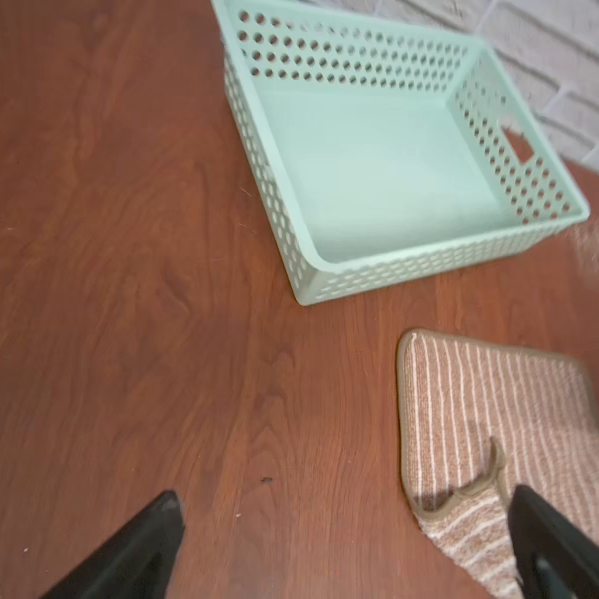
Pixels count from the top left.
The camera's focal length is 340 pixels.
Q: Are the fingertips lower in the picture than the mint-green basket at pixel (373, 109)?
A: yes
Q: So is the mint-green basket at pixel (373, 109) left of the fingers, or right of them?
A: right
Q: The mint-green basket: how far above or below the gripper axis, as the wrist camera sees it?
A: 4.1 inches up
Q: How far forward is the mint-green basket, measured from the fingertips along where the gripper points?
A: about 15.9 inches
